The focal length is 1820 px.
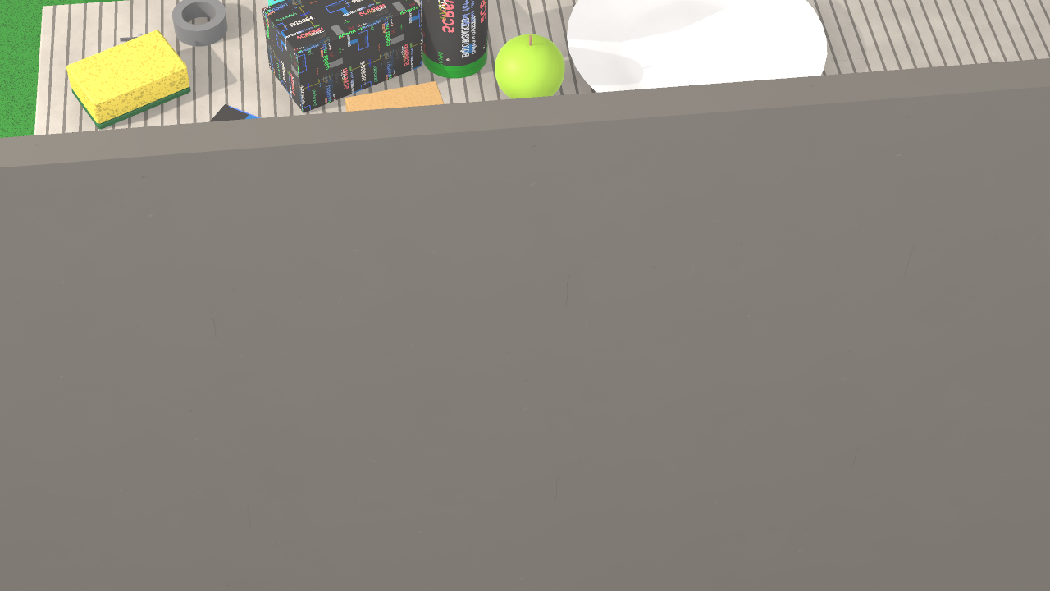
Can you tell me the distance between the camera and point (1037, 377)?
1.102 m

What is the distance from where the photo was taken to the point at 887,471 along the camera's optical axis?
45.74 inches

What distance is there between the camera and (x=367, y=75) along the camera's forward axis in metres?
1.651

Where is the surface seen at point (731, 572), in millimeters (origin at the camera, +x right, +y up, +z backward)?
(140, -187, -1234)

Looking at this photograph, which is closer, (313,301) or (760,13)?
(313,301)

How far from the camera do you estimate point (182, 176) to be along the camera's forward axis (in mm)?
880

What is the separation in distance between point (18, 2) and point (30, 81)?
0.202m

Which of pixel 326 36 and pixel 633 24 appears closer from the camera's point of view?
pixel 326 36

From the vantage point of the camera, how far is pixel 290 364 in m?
1.001

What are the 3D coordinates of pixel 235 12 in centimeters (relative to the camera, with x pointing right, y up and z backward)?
(-27.4, 26.8, -172.6)

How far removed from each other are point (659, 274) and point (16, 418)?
36.3 cm

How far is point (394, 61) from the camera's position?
5.438 feet

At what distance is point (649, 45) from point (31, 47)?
166.3 cm

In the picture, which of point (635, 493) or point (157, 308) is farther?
point (635, 493)

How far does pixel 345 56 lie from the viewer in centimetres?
161.9

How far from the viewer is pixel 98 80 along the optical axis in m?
1.616

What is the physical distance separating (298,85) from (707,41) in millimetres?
385
